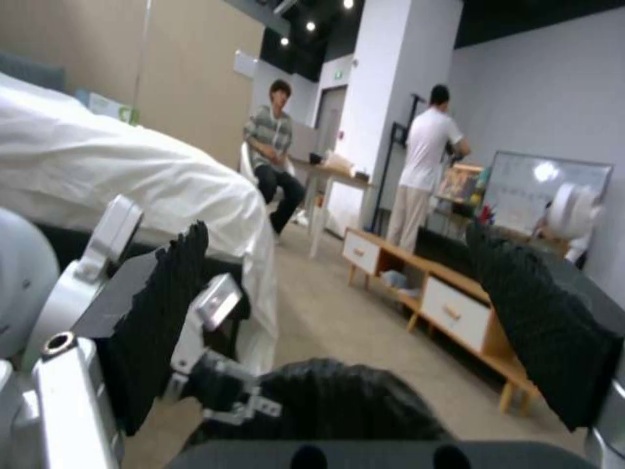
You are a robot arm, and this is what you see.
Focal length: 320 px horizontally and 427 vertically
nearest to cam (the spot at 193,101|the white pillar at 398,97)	spot at 193,101
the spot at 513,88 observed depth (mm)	4801
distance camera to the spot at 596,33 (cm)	401.0
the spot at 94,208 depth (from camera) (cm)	83.9
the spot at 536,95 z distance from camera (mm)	4508
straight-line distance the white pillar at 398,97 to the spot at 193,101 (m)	2.743
